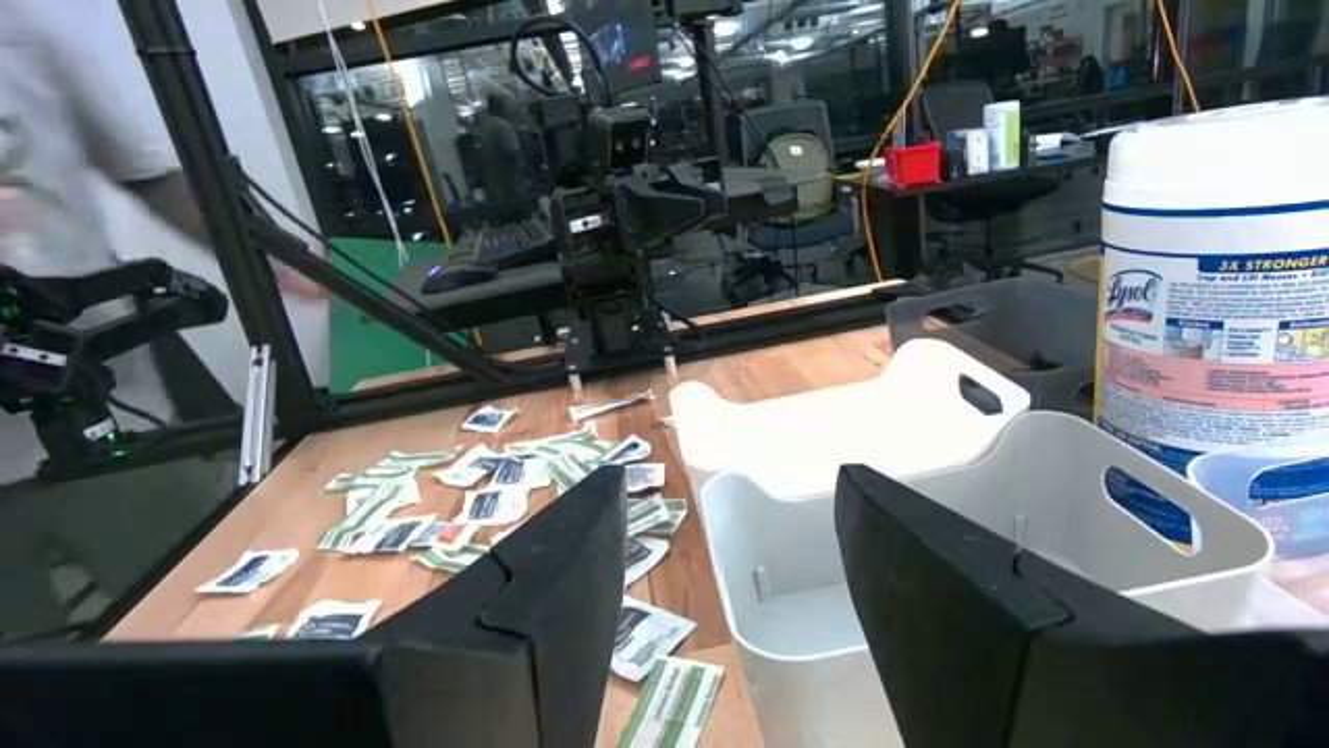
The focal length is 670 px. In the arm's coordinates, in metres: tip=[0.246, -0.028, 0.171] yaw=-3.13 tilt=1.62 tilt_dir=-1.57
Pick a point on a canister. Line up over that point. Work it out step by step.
Canister: pixel (1219, 291)
Going straight down, the gripper lands: below the picture
Gap right in the picture ~ 0.217 m
Gap up in the picture ~ 0.182 m
Picture right, in the arm's axes = (cos(yaw), sin(yaw)) = (cos(-3.13), sin(-3.13)) = (-1.000, -0.012)
Picture up, in the arm's axes = (-sin(yaw), cos(yaw)) = (0.012, -1.000)
Move = gap right * picture right + gap up * picture up = 0.217 * (-1.000, -0.012) + 0.182 * (0.012, -1.000) = (-0.215, -0.185) m
Goal = tip + move = (0.246, -0.028) + (-0.215, -0.185) = (0.031, -0.213) m
Distance to move = sqrt((-0.215)**2 + (-0.185)**2) = 0.284 m
Lined up before the move (within 0.02 m)? 0.284 >= 0.02, so no
